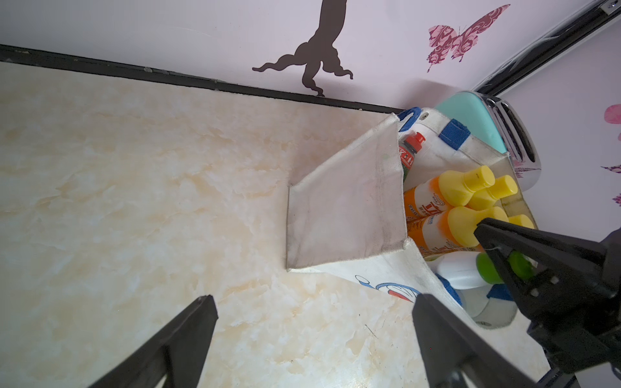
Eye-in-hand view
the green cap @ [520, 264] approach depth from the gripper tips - 9.0 cm
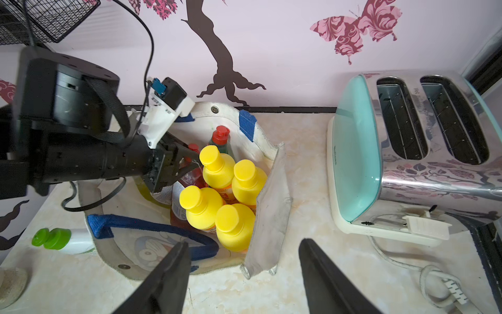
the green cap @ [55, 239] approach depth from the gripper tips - 13.3 cm
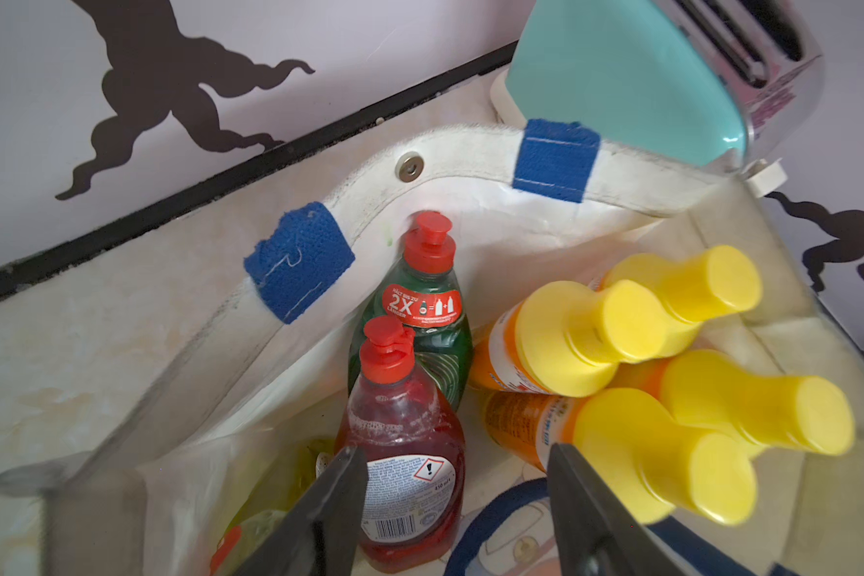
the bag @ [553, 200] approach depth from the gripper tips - 12.0 cm
